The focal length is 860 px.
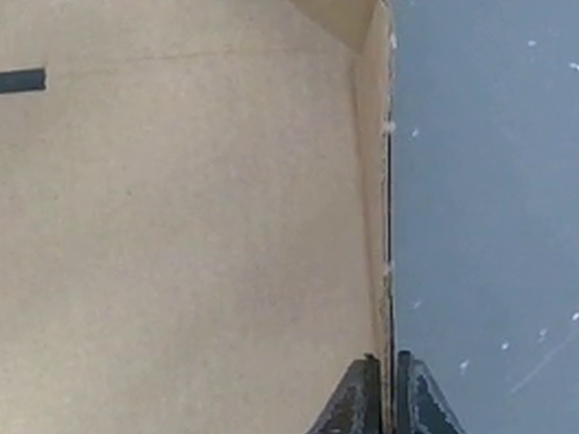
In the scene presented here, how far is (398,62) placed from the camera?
24.6cm

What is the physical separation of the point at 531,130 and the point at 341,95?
0.095 m

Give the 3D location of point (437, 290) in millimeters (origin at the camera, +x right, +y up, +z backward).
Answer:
(45, -22, -257)

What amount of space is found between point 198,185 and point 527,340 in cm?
13.1

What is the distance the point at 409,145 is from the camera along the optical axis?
0.819ft

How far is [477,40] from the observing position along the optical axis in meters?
0.252

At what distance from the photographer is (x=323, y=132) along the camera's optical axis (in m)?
0.191

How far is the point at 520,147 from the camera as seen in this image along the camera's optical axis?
0.260 m

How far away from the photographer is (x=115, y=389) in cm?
19.1

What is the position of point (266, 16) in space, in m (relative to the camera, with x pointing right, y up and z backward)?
(-0.004, 0.042, -0.186)

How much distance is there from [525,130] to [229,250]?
0.115 meters

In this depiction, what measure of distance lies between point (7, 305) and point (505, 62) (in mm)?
156

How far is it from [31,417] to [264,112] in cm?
8.2

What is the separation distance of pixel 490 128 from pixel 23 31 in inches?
5.34

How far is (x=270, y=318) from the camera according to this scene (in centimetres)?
19.3

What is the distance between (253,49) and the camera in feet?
0.615

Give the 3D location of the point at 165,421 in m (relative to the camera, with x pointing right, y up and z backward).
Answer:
(-0.027, -0.045, -0.192)

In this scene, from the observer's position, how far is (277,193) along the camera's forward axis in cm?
19.2
